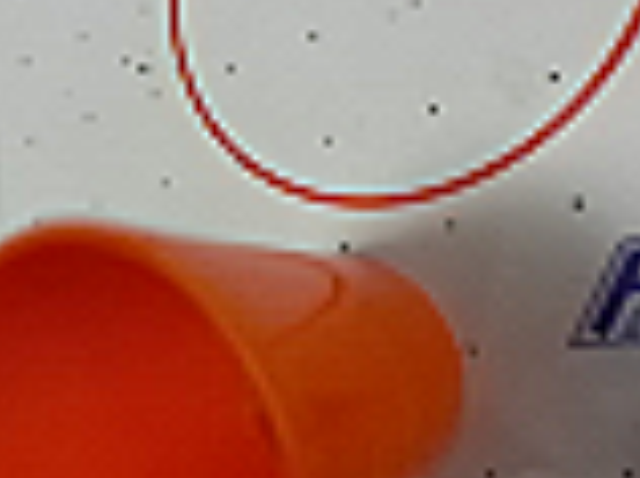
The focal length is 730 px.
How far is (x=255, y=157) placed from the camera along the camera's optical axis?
18.3cm

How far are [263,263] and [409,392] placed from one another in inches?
1.35

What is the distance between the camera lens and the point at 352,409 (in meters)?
0.095

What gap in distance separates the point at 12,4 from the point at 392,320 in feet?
0.594

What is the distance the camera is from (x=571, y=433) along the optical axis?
0.141m

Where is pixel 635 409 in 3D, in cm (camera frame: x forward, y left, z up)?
(13.5, -5.8, -3.1)

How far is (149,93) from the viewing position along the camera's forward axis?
0.203 meters

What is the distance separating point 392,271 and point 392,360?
0.039 m

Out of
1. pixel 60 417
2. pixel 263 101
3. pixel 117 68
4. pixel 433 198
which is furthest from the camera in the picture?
pixel 117 68

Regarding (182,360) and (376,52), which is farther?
(376,52)

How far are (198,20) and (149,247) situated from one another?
11.8 cm

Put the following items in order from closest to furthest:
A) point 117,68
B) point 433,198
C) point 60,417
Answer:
point 60,417
point 433,198
point 117,68

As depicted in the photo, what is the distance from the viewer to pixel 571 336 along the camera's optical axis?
141 millimetres

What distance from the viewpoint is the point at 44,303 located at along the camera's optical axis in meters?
0.124

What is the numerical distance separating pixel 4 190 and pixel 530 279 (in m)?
0.171

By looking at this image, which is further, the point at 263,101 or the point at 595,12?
the point at 263,101

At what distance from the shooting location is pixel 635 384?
135mm

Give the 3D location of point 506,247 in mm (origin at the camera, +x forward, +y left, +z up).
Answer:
(148, -38, -2)

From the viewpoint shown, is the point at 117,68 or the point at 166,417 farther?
the point at 117,68

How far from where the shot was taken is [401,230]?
0.528 ft

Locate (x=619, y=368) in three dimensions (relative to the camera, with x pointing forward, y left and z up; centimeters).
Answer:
(13.7, -5.5, -2.4)

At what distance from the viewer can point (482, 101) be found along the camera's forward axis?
15.2cm

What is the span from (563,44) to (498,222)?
37 mm
